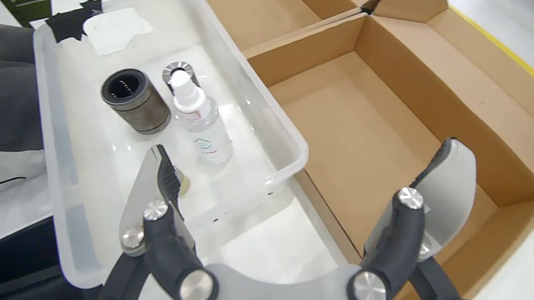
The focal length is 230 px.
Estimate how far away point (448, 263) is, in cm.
24.6
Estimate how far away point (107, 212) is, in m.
0.252
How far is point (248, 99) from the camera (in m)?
0.278
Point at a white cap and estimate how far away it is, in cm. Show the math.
Position in the image: (191, 99)
Endpoints: (170, 78), (205, 116)
Span in pixels = √((205 - 170)² + (116 - 78)²) = 52 px
Real span ≈ 4.1 cm
Depth = focal length × real span / span in pixels = 230 × 4.1 / 52 = 18.1 cm
